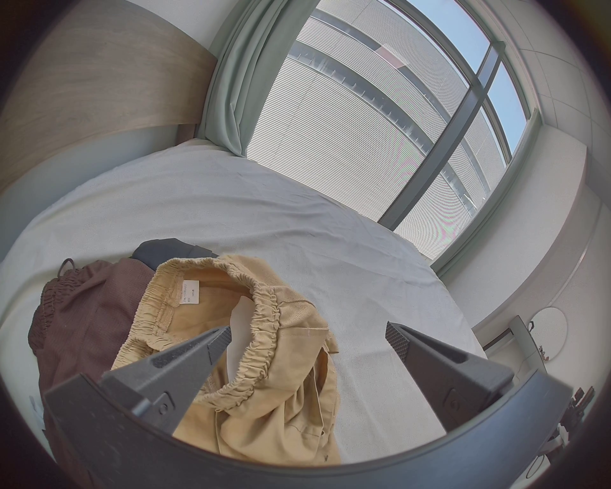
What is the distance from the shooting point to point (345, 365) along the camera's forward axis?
25.1 centimetres

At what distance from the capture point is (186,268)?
0.547ft

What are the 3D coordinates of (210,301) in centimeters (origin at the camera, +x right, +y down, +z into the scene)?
(-11.9, 7.2, 18.4)

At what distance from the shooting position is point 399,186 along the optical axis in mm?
1274

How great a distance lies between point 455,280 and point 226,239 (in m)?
2.287

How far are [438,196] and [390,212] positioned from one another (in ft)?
1.587

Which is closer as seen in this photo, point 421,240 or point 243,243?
point 243,243

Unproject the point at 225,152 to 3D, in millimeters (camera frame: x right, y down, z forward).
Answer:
(-427, -498, 763)

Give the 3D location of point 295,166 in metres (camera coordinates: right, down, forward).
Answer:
(-0.069, -0.528, 1.054)

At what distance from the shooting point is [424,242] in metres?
1.543

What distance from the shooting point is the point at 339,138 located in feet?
3.185

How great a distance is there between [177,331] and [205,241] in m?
0.194

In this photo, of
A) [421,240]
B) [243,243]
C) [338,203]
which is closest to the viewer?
[243,243]

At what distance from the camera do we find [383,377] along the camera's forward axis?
0.850ft

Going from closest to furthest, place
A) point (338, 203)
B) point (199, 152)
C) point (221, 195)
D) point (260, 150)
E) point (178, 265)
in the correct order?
point (178, 265)
point (221, 195)
point (199, 152)
point (260, 150)
point (338, 203)

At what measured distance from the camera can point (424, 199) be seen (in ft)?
4.016

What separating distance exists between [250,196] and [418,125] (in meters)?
1.365

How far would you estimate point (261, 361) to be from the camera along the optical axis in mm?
98

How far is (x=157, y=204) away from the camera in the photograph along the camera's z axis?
28.8 cm

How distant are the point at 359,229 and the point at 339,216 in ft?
0.441

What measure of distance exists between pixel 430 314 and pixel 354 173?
102.6 centimetres

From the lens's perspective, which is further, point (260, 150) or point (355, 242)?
point (260, 150)

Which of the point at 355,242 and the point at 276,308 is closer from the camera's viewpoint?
the point at 276,308
